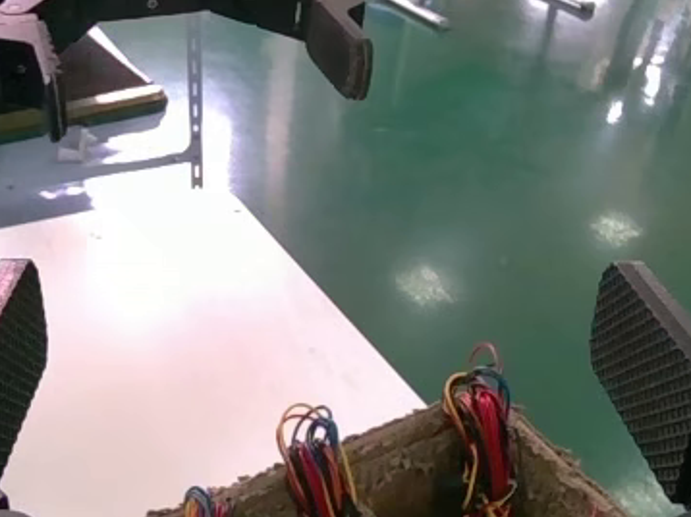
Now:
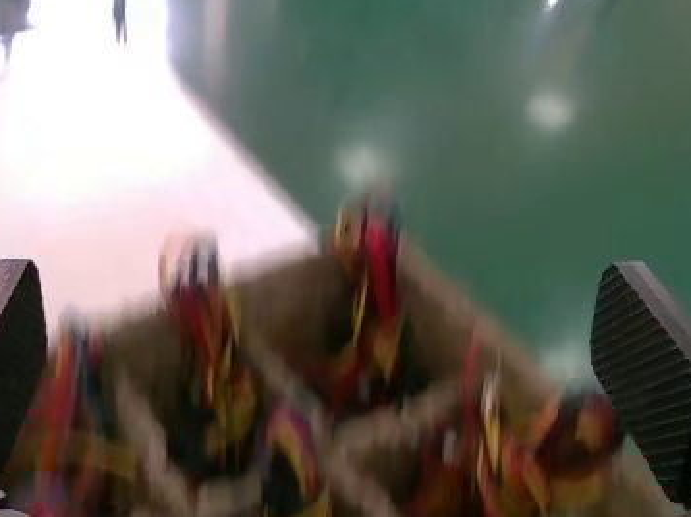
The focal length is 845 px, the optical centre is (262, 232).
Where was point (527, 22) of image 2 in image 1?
[589, 144]
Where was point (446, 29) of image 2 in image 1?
[509, 153]
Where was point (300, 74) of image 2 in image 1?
[365, 198]
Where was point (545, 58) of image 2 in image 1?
[608, 180]
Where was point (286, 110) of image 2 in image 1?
[352, 234]
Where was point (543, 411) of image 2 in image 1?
out of view
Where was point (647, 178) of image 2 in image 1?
out of view
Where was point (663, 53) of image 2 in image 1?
out of view
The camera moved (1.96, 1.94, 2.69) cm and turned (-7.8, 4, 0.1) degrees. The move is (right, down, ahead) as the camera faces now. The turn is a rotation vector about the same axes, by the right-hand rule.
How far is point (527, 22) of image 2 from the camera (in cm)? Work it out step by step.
Match in image 1: (589, 144)
Lens distortion: small
Corrected for the turn = (589, 144) rotated by (7.8, -4, -0.1) degrees = (529, 28)
Parallax in y = 28 - 22 = 6 px, too small to triangulate
Estimated depth ≈ 264.5 cm
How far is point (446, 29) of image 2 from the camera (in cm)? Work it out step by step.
Match in image 1: (509, 153)
Lens distortion: small
Corrected for the turn = (509, 153) rotated by (7.8, -4, -0.1) degrees = (451, 37)
Parallax in y = 37 - 29 = 8 px, too small to triangulate
Estimated depth ≈ 257.5 cm
